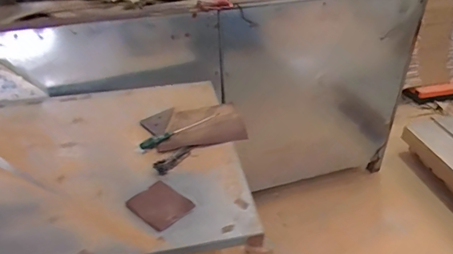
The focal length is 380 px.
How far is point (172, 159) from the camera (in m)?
1.05
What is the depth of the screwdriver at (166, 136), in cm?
116.6
